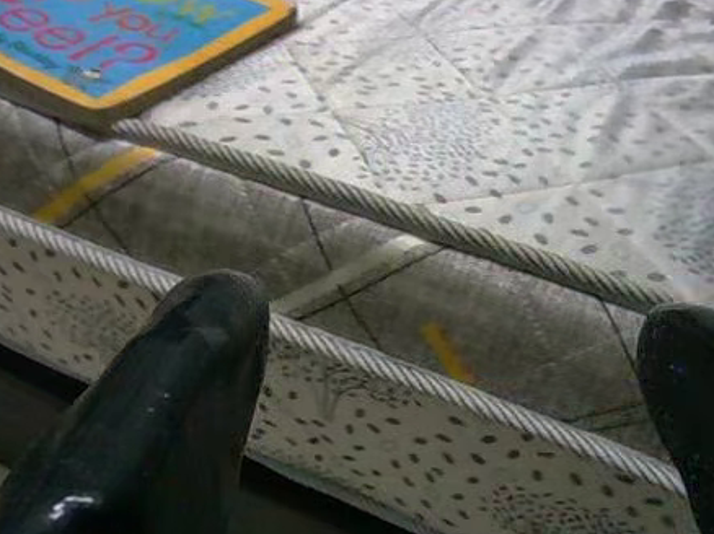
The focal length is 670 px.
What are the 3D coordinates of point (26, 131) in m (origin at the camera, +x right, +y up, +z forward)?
(-0.173, 0.072, 0.366)

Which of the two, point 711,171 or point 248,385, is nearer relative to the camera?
point 248,385

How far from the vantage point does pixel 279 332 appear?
33.8 cm

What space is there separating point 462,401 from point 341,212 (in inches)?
4.16

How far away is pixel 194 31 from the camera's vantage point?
1.400 ft

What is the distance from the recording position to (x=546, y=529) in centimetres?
34.2

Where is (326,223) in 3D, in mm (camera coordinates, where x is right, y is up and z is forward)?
(-14, 20, 317)

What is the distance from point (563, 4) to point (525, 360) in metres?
0.371

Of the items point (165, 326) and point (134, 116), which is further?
point (134, 116)

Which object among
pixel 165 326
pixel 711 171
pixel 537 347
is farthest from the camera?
pixel 711 171

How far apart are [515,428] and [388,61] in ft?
0.843

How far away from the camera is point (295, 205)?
32.2cm

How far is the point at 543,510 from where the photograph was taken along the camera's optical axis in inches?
13.10

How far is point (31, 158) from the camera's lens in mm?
368

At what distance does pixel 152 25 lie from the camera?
1.391ft

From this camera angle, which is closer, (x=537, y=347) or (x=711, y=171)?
(x=537, y=347)

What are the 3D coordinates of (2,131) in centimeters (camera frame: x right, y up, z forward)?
(-18.8, 7.2, 37.1)

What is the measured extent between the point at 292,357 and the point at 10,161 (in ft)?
0.608

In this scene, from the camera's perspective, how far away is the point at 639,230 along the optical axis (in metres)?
0.313

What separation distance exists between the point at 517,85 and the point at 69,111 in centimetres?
26.2

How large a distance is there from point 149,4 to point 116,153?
0.143 metres

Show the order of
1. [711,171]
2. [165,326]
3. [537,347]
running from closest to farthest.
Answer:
[165,326] < [537,347] < [711,171]

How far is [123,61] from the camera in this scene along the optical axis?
0.390 meters
